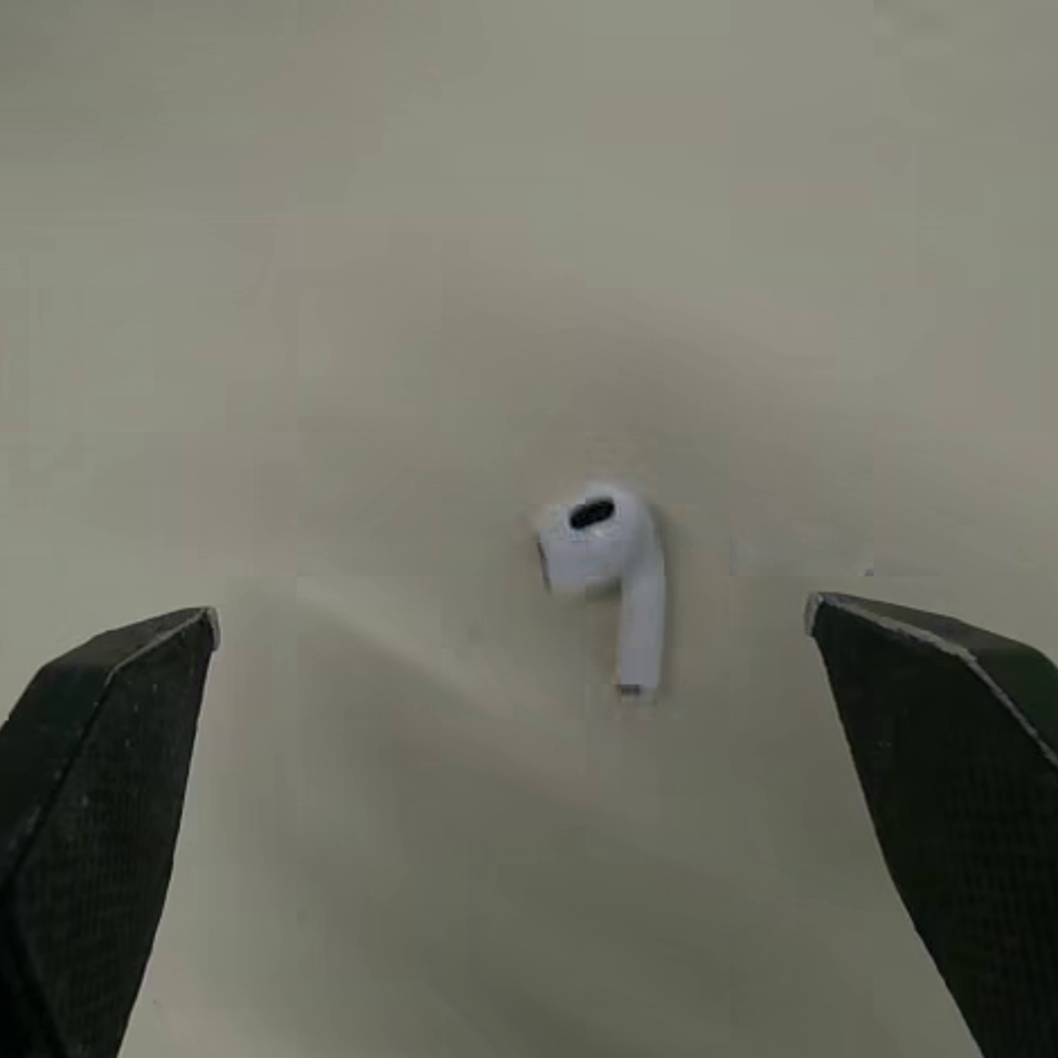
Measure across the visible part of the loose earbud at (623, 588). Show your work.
Physical span ≈ 1.7 cm
Edge pixels: (550, 588), (665, 588)
Span in pixels = 665 - 550 = 115 px
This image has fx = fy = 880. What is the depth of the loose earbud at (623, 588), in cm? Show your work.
Depth = focal length · physical span / span in pixels = 880 · 1.7 / 115 = 13.0 cm
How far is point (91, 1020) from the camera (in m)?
0.065
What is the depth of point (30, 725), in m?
0.068
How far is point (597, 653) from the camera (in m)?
0.130
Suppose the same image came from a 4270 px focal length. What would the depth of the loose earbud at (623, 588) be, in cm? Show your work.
Depth = focal length · physical span / span in pixels = 4270 · 1.7 / 115 = 63.1 cm
